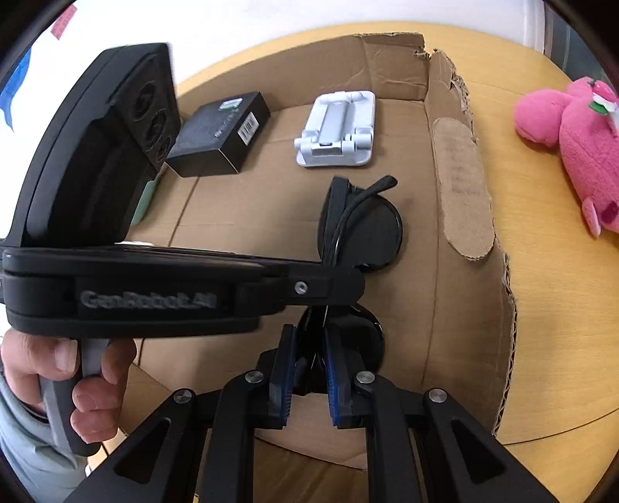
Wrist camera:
Ranking the surface at (345, 171) and the open cardboard box near (460, 185) by depth, the farther comes out as the surface at (345, 171).
The Euclidean distance from the open cardboard box near (460, 185) to the black carton near (221, 135) measures 19.6 cm.
Looking at the white folding stand near (336, 130) and the surface at (357, 454), what sits nearer the lens is the surface at (357, 454).
